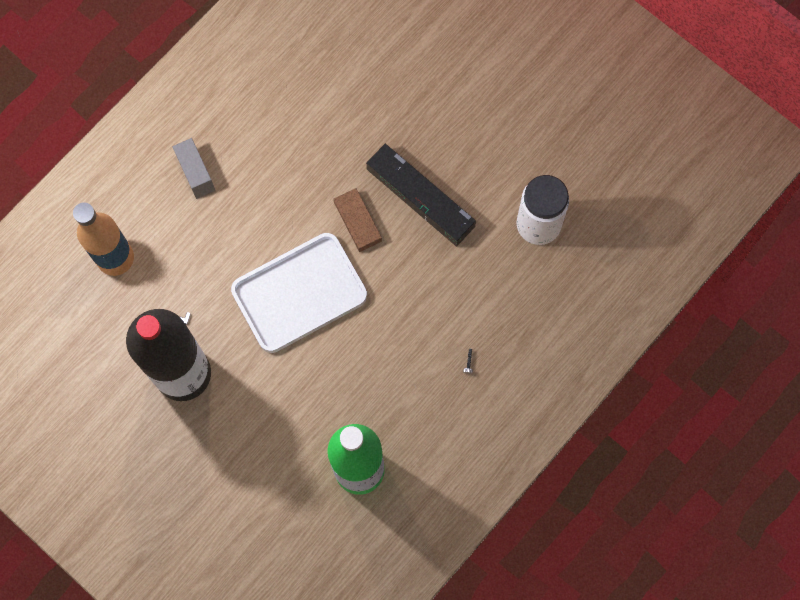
Query: Estimate depth: the box at (357, 220).
Result: 2.35 metres
Query: Does the tray at (299, 292) lie farther from the camera than point (118, 13)?
Result: no
Query: Estimate the distance from the camera to the bottle at (103, 240).
Result: 2.20 metres
Query: If I drew a straight line from the bottle at (103, 240) to the box at (357, 220), how long would it be?
Result: 0.40 metres
Query: Is it more than 1 metre from the camera to point (733, 196)?
Result: yes
Query: Can you tell how far point (123, 511) is from the camera?
Result: 2.26 metres
Query: Could you work out the distance between point (157, 379) and the tray at (299, 292)?
Result: 0.30 metres
